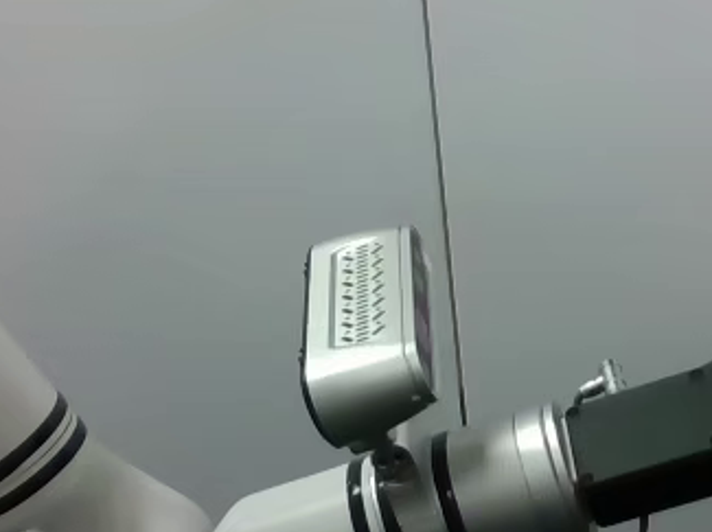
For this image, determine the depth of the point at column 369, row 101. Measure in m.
0.833 metres
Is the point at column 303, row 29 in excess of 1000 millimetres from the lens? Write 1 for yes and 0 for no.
0
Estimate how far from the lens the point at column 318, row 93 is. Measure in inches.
32.6 inches
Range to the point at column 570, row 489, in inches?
18.8 inches
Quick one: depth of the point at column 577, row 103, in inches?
33.4 inches
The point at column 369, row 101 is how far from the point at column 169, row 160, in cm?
12.7 centimetres
